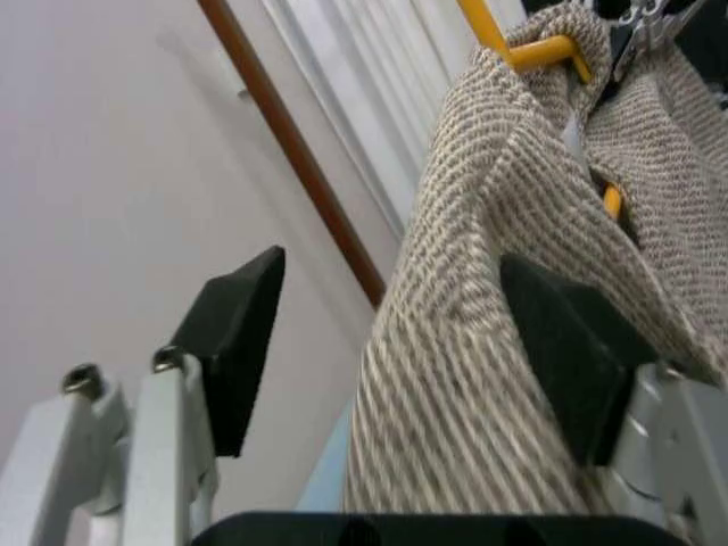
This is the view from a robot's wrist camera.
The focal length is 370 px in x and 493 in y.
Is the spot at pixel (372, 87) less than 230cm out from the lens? Yes
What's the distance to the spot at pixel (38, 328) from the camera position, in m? 0.447m
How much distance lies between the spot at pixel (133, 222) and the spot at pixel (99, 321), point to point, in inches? 5.3in
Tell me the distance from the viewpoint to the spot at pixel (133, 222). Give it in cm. 57.6cm
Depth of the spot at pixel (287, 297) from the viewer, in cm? 78.1cm
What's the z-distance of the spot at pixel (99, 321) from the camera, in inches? 19.7in
